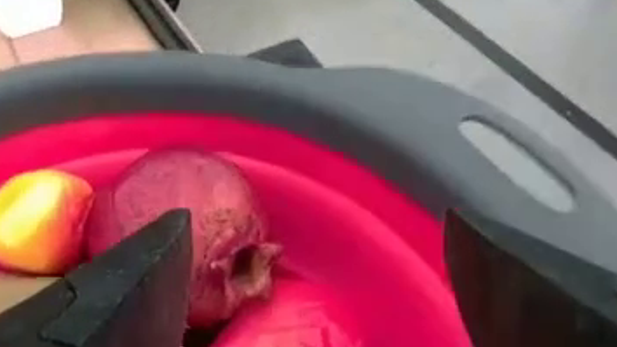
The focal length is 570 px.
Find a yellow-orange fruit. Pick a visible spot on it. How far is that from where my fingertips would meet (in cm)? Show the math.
Where the fingertips would meet: pixel (317, 230), depth ≈ 10.9 cm
Yellow-orange fruit: pixel (35, 218), depth ≈ 14.5 cm
Ahead = object depth - fingertip depth = 14.5 - 10.9 = 3.6 cm
Right of the fingertips ≈ -6.9 cm
Down from the fingertips ≈ 0.3 cm
Total distance = sqrt(ahead^2 + right^2 + down^2) = sqrt(3.6^2 + (-6.9)^2 + 0.3^2) = 7.8 cm
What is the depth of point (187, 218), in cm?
10.1
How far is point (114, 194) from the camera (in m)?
0.146
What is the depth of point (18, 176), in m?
0.154
